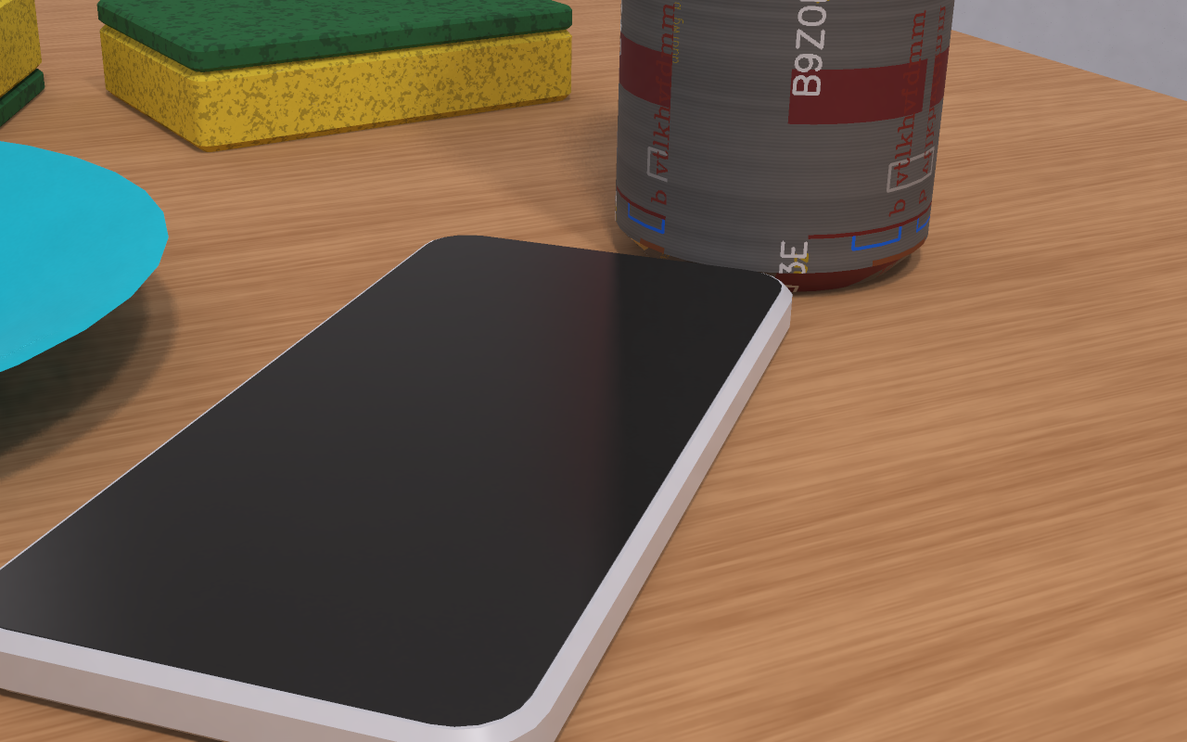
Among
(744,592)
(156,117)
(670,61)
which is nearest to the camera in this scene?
(744,592)

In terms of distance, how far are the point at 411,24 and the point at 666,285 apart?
0.491 feet

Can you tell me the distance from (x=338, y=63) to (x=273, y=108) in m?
0.020

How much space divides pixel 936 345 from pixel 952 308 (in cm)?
1.9

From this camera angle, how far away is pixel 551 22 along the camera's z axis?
419 millimetres

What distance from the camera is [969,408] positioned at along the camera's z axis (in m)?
0.254

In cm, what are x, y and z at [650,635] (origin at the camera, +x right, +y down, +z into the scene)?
(0.7, 3.2, 19.1)

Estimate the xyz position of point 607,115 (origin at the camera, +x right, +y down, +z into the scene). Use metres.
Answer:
(0.004, -0.068, 0.419)

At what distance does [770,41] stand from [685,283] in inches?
1.76

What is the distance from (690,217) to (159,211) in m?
0.096

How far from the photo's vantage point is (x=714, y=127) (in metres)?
0.285

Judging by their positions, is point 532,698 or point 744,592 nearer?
point 532,698

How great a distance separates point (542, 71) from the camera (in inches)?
16.65

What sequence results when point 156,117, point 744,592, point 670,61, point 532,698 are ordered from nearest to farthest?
point 532,698, point 744,592, point 670,61, point 156,117

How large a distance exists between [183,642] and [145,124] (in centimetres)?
25.4

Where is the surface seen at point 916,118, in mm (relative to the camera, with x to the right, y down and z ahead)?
(60, -47, 290)

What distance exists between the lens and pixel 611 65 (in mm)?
473

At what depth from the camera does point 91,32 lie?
499 millimetres

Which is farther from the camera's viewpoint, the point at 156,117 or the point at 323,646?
the point at 156,117

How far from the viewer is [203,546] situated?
0.630 feet

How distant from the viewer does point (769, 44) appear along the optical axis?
27.6cm

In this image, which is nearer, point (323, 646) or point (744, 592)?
point (323, 646)

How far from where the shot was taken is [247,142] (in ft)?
1.250
